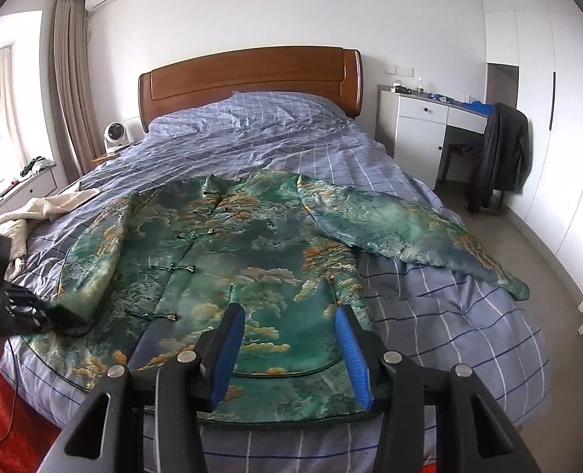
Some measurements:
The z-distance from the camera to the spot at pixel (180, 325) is 26.9 cm.
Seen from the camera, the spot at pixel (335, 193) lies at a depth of 51.4 cm.
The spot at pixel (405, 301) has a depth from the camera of 32.5 cm.
